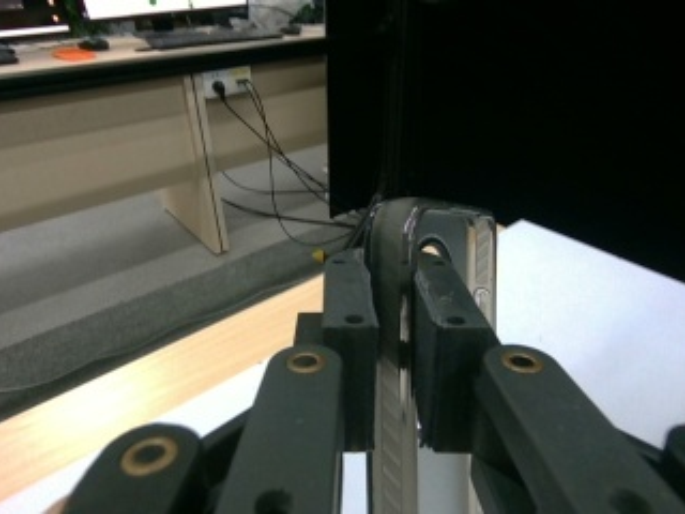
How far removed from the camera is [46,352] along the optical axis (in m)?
1.41

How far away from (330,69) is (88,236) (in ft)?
4.34

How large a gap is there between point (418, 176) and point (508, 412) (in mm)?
1500

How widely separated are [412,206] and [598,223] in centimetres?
114.7

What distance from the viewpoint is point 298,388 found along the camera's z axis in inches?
2.56

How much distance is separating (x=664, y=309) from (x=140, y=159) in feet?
4.89

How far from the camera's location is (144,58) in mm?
997

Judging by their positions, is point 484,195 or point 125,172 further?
point 125,172

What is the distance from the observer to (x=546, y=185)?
116.1cm

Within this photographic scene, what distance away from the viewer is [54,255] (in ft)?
6.21

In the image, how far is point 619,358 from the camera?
39.8cm

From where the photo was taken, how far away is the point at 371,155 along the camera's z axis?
154.0 cm

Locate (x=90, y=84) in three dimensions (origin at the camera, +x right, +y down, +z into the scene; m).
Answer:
(-0.514, -0.352, 0.947)

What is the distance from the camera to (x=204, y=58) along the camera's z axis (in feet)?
3.54

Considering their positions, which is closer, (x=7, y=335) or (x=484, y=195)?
(x=484, y=195)

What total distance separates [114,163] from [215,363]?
1.26 meters

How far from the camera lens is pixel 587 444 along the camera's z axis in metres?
0.05

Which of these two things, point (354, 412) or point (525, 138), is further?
point (525, 138)

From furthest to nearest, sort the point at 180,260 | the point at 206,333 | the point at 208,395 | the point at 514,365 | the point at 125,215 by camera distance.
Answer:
the point at 125,215 > the point at 180,260 > the point at 206,333 > the point at 208,395 > the point at 514,365

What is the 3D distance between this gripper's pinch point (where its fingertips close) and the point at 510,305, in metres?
0.39

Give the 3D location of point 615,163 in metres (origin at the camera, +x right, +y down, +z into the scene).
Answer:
(0.600, -0.205, 1.010)

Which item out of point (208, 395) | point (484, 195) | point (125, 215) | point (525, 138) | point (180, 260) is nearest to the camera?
point (208, 395)

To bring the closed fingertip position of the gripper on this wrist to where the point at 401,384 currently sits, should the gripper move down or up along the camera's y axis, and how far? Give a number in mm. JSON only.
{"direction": "down", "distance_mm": 19}

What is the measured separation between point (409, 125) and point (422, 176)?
17.7 cm

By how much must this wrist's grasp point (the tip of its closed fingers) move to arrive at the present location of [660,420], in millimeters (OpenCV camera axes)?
(228, 115, 230)

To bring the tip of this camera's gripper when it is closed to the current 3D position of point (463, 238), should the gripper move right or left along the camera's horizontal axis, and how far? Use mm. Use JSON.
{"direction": "right", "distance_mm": 19}

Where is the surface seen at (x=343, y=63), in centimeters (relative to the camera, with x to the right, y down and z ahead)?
(0.4, -56.7, 135.9)
